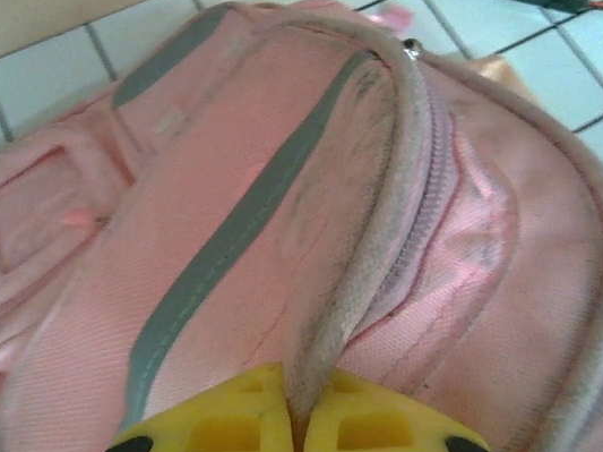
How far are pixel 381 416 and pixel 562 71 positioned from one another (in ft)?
1.516

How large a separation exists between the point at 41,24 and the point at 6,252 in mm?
200

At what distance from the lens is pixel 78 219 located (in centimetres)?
32.5

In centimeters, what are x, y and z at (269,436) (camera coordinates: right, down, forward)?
(-0.5, 3.0, 6.4)

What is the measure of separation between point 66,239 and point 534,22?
46.6 centimetres

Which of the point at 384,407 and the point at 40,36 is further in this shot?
the point at 40,36

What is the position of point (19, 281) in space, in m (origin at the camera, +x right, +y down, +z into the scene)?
(-0.200, 0.039, 0.306)

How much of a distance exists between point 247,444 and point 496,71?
1.302ft

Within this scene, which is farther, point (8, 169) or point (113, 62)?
point (113, 62)

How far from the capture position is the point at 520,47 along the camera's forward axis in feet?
1.420

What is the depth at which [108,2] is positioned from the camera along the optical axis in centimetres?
38.8

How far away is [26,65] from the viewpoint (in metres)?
0.378

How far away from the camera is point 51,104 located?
371 millimetres

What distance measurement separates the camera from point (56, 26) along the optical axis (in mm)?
381

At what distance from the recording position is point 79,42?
1.277 ft

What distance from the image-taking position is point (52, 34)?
386mm

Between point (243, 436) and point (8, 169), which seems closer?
point (243, 436)
